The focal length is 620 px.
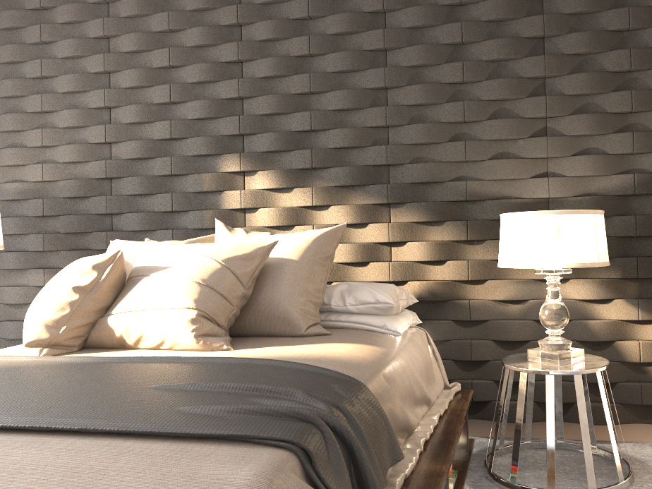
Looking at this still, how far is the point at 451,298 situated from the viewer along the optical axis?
10.1 feet

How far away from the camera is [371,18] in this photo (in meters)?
3.20

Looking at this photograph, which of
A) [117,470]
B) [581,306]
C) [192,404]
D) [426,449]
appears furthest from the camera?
[581,306]

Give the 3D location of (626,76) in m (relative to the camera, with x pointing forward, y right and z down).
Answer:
(2.82, 1.44, -0.81)

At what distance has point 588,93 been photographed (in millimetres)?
2857

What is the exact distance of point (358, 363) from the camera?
2.12 metres

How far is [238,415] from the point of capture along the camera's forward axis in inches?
56.4

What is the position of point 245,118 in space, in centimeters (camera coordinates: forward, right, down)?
(338, -42, -67)

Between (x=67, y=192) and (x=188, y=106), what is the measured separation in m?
0.86

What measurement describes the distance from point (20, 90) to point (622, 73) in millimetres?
3312

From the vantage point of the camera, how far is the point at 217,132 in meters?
3.46

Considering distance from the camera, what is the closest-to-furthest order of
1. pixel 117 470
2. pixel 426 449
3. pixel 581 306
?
pixel 117 470 → pixel 426 449 → pixel 581 306

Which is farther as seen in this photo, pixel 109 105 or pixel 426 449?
pixel 109 105

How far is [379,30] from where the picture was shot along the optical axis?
3158 millimetres

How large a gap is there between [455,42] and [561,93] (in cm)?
59

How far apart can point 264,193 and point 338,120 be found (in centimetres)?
55

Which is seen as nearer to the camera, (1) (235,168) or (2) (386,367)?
(2) (386,367)

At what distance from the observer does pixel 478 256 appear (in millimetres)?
3038

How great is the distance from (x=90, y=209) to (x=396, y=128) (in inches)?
70.9

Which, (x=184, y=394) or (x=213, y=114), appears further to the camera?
(x=213, y=114)

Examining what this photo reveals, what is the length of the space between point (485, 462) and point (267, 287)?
120cm

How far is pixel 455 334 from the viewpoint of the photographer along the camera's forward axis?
307 centimetres

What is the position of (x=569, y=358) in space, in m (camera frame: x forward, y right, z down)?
(2.46, 1.00, 0.47)
